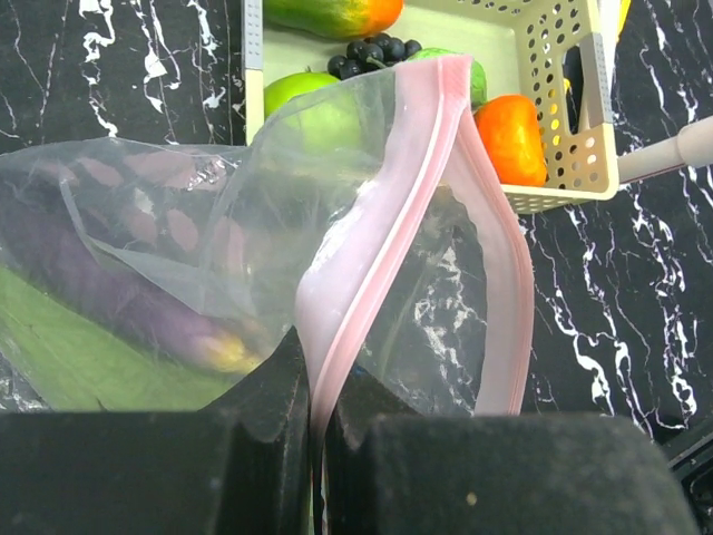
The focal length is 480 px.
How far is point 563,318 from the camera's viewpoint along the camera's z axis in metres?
0.461

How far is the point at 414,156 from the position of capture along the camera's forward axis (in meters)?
0.099

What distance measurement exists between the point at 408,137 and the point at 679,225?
55.7 cm

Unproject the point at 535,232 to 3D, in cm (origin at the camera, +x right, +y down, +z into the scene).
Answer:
(16.7, -3.3, 46.3)

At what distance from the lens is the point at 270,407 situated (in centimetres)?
8.0

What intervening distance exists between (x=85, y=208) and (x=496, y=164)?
30.0 cm

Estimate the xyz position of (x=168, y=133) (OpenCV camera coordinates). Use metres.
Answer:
(-0.137, -0.098, 0.343)

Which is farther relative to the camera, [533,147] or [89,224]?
[533,147]

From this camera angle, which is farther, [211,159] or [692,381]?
[692,381]

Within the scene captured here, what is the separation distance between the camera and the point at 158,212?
316 mm

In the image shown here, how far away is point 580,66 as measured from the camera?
440mm

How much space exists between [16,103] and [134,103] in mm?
75

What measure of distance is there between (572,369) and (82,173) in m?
0.440

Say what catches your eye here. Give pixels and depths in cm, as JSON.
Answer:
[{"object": "pink zipper", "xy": [413, 210], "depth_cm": 9.7}, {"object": "zip-top bag", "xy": [116, 256], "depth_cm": 30.9}]

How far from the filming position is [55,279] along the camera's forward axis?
0.304 meters

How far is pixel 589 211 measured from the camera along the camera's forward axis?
1.624 ft

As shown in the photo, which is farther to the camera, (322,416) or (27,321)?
(27,321)

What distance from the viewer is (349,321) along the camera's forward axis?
94 mm
